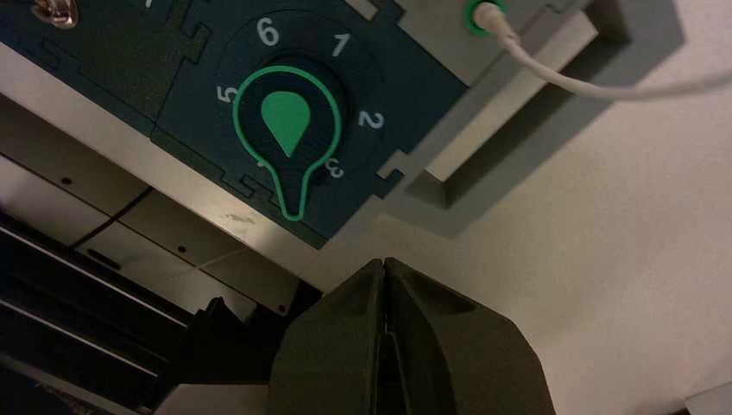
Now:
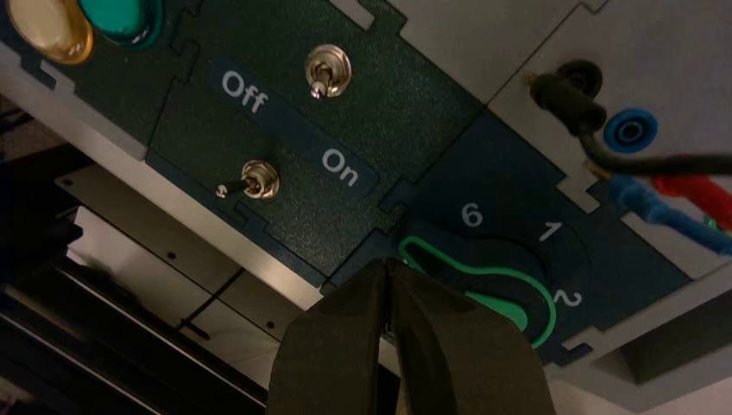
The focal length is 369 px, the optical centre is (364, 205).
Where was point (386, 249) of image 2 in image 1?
[200, 81]
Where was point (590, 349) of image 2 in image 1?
[402, 175]
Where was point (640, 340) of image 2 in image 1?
[456, 174]
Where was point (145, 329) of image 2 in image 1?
[28, 245]
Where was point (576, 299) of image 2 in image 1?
[378, 120]
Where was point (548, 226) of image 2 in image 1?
[337, 38]
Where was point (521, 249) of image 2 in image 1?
[315, 63]
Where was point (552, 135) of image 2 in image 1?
out of view
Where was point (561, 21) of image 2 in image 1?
out of view
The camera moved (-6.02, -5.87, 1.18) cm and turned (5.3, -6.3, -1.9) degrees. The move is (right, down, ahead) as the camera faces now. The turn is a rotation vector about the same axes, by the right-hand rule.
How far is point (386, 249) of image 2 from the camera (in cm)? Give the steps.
In image 1: (200, 81)
Lens distortion: small
Corrected for the turn = (200, 81) rotated by (-5.3, 6.3, 1.9) degrees = (253, 118)
Parallax in x = 253 - 386 = -133 px
Pixels from centre = 253 - 364 = -111 px
Depth = (focal length * move right - pixels from centre * move ahead) / parallax = (369 * (-6.02) - (-111) * 1.18) / (-133) = (-2221.38 - (-130.98)) / (-133) = -2090.4 / (-133) = 15.7 cm
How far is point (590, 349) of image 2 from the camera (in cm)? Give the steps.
In image 1: (402, 175)
Lens distortion: small
Corrected for the turn = (402, 175) rotated by (-5.3, 6.3, 1.9) degrees = (444, 211)
Parallax in x = 444 - 590 = -146 px
Pixels from centre = 444 - 364 = 80 px
Depth = (focal length * move right - pixels from centre * move ahead) / parallax = (369 * (-6.02) - 80 * 1.18) / (-146) = (-2221.38 - 94.4) / (-146) = -2315.78 / (-146) = 15.9 cm
